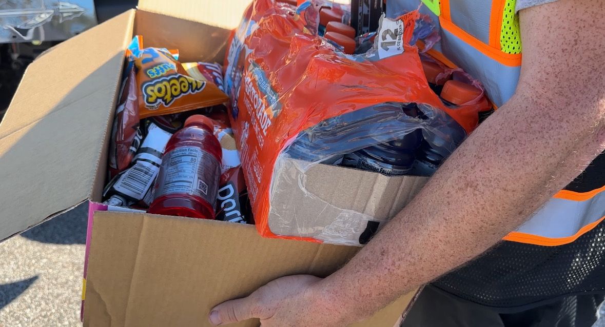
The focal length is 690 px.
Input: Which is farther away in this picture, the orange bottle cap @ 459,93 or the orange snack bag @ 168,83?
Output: The orange snack bag.
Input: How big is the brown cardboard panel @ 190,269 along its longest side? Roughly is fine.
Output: 37 cm.
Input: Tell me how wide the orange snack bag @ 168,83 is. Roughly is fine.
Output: 10 cm.
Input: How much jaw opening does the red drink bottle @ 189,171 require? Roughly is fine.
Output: 7 cm.
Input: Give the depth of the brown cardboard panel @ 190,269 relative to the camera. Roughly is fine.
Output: 80 cm.
